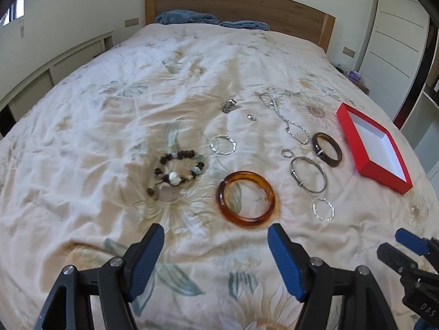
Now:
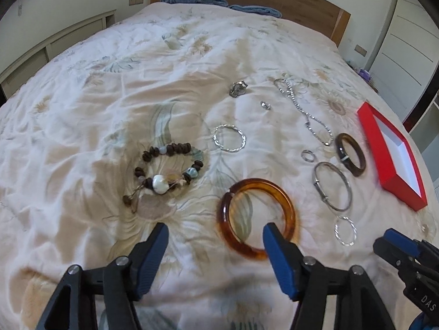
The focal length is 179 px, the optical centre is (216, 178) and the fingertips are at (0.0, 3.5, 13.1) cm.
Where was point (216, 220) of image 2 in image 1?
[215, 200]
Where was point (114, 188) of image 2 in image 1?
[141, 182]
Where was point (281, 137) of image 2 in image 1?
[264, 141]
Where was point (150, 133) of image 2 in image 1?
[164, 144]
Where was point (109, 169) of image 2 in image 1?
[137, 169]
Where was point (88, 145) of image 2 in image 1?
[116, 154]
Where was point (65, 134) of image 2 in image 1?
[94, 147]
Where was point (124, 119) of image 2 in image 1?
[144, 134]
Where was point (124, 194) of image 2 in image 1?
[148, 187]
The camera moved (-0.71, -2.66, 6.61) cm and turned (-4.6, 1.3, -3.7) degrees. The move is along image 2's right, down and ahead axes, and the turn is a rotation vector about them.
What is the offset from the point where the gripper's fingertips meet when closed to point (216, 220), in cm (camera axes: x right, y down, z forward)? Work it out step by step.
Same point in image 1: (215, 200)
Lens distortion: small
Corrected for the turn = (215, 200) rotated by (4.6, -1.3, 3.7) degrees = (210, 185)
Disparity in y = 185 − 220 = -35 px
Pixels from centre = 185 − 178 = 7 px
Depth = (focal length × move down − pixels from centre × move ahead) / disparity = (179 × (-2.66) − 7 × 6.61) / (-35) = (-476.14 − 46.27) / (-35) = -522.41 / (-35) = 14.9 cm
Right of the camera = (x − centre x) × depth / focal length = (216 − 216) × 14.9 / 179 = 0.0 cm
Down from the camera = (y − centre y) × depth / focal length = (220 − 178) × 14.9 / 179 = 3.5 cm
From the fingertips = (right, down, depth) − fingertips = (0.0, 3.5, 14.9) − (0.0, 3.5, 13.1) = (0.0, 0.0, 1.8) cm
Between the fingers? no
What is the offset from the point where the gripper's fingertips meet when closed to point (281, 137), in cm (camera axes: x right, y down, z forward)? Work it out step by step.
Same point in image 1: (264, 141)
Lens distortion: too large to triangulate
Depth ≈ 22.3 cm
Right of the camera ≈ 8.7 cm
Down from the camera ≈ -5.4 cm
From the fingertips = (right, down, depth) − fingertips = (8.7, -5.4, 22.3) − (0.0, 3.5, 13.1) = (8.7, -8.9, 9.2) cm
Between the fingers? no
